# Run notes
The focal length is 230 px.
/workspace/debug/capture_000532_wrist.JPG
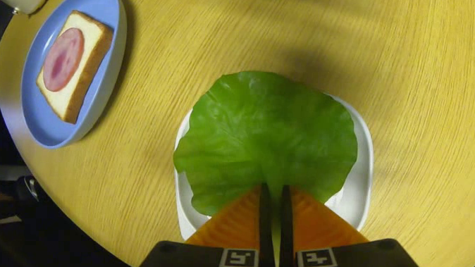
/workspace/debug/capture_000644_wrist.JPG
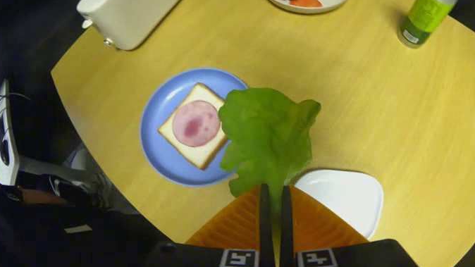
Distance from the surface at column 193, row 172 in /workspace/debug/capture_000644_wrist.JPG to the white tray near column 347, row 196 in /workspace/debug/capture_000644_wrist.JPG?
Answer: 22.5 centimetres
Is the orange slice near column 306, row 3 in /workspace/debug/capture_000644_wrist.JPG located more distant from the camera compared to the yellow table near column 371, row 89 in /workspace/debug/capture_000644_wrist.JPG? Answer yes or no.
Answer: yes
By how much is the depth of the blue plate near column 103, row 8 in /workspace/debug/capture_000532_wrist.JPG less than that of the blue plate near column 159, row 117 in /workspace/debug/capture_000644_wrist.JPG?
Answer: 18.3 centimetres
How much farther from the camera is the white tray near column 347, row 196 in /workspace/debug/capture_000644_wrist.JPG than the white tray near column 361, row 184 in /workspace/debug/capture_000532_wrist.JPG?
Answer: 14.3 centimetres
